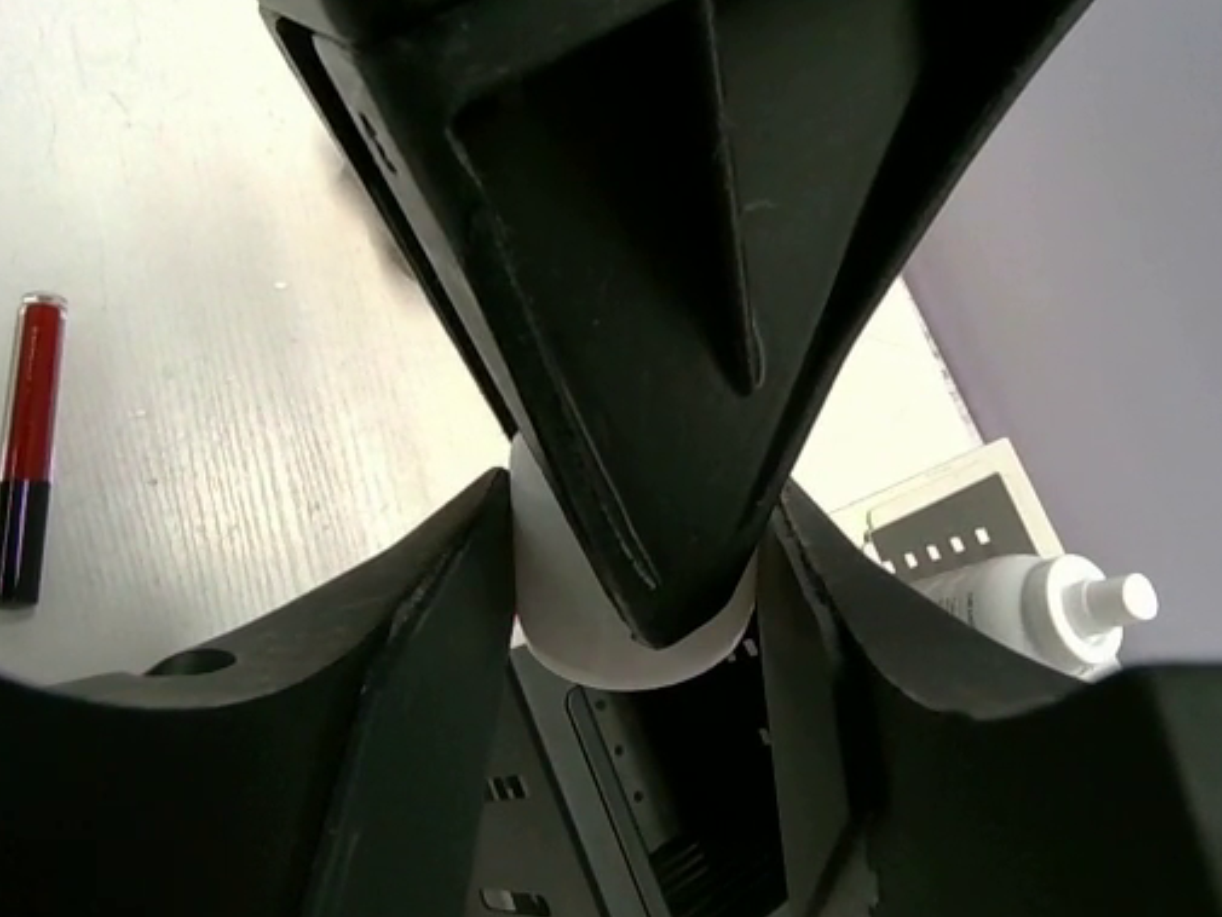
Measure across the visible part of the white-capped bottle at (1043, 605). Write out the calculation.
Physical size ≈ 6.4 cm
Edges: (938, 575), (1122, 629)
Size in pixels = sqrt((1122 - 938)^2 + (629 - 575)^2) = 192 px
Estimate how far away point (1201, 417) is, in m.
0.465
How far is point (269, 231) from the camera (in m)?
0.376
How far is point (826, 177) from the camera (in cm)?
9.4
